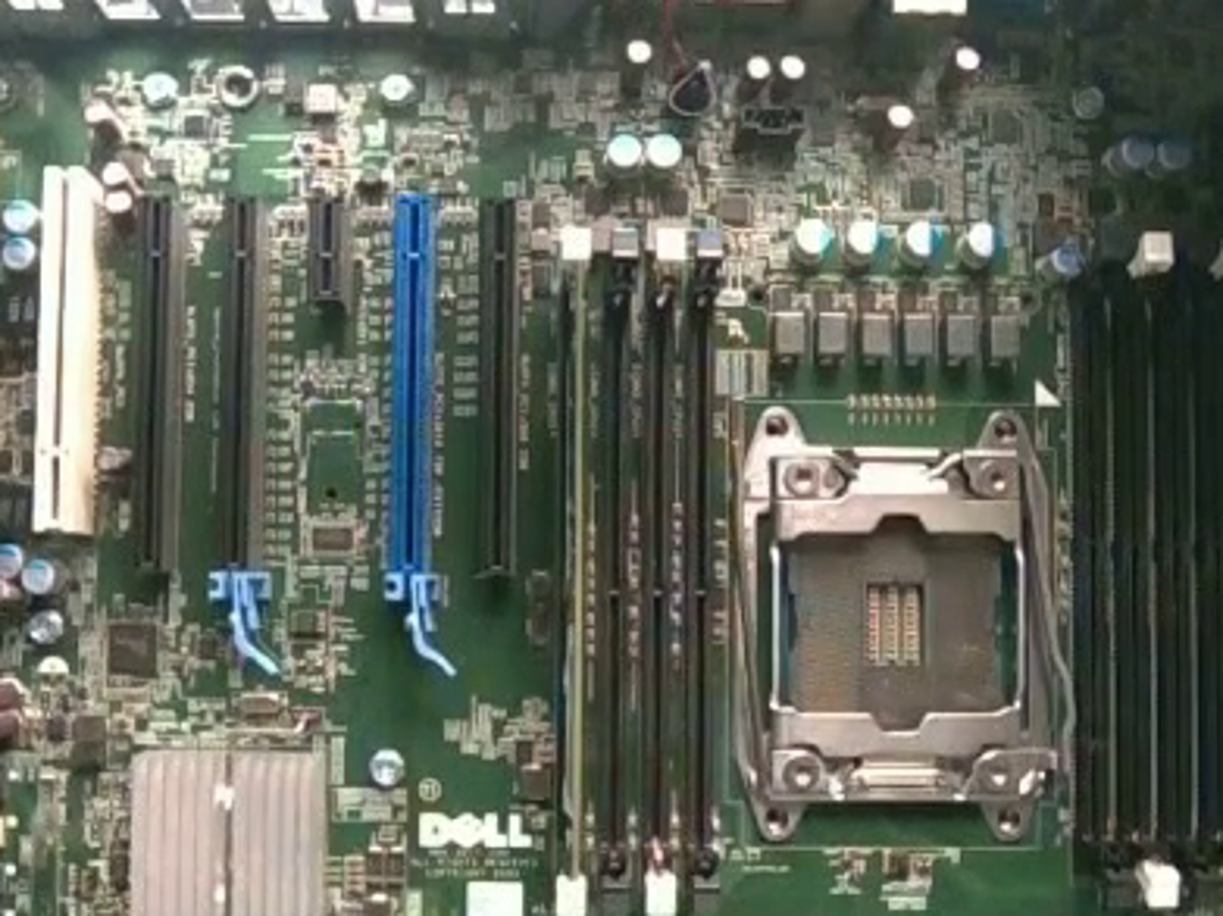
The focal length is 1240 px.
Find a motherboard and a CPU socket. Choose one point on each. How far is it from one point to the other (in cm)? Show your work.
Motherboard: pixel (548, 483), depth ≈ 30.1 cm
CPU socket: pixel (889, 604), depth ≈ 29.7 cm
Offset across the image ≈ 8.7 cm
Depth offset = 30.1 - 29.7 = 0.4 cm
Straight-line distance = sqrt(offset across the image^2 + depth offset^2) = sqrt(8.7^2 + 0.4^2) = 8.7 cm
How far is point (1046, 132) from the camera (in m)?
0.305
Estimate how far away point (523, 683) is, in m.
0.298
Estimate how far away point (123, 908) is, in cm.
29.5
